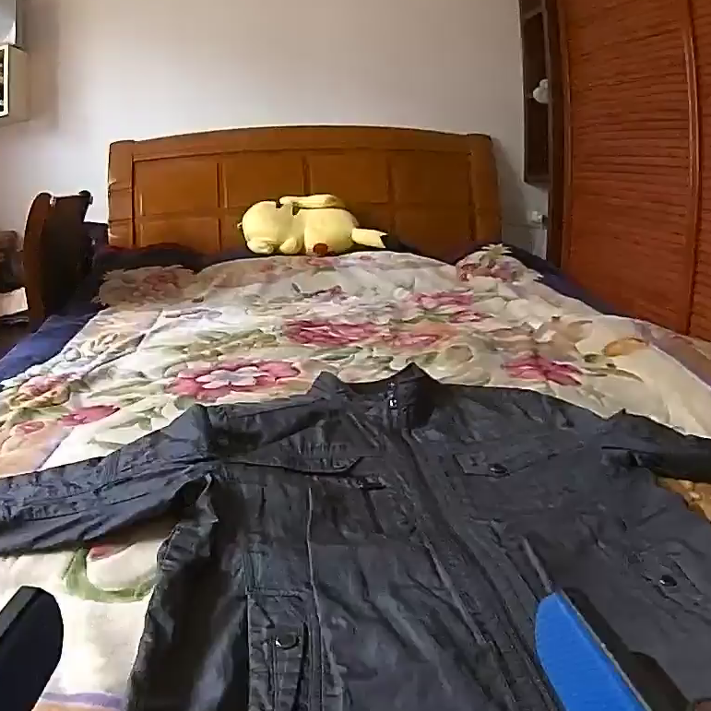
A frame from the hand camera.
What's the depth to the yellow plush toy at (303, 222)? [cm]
175.9 cm
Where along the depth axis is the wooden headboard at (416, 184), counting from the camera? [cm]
189.0 cm
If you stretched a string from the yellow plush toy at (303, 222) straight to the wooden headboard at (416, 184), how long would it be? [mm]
486 mm
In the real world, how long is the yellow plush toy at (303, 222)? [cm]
37.4 cm
